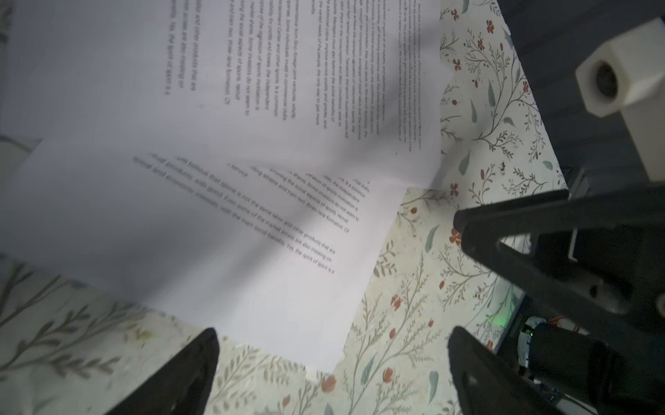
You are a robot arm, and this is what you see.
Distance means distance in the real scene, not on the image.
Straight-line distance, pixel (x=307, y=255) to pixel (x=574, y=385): 0.301 m.
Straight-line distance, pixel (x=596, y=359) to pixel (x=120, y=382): 0.393 m.
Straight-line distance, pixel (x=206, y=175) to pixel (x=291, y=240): 0.068 m.
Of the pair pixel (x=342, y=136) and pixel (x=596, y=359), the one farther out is pixel (x=596, y=359).
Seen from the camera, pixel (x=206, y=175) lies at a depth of 0.146 m.
